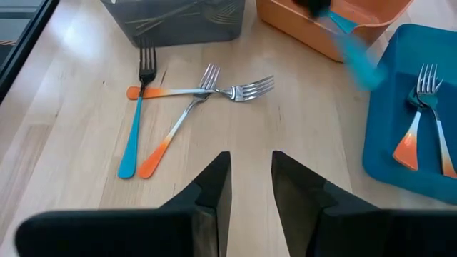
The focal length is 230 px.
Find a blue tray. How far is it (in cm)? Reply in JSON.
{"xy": [428, 164], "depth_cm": 26.1}
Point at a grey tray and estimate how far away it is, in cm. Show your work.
Pixel: (178, 22)
Edges: (117, 23), (241, 23)
Size in the image = 241 − 117 = 124 px
True size ≈ 17.6 cm
Depth = focal length × true size / size in the image = 230 × 17.6 / 124 = 32.6 cm
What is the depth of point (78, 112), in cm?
31.6
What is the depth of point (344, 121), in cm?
29.3
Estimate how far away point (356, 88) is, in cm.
31.4
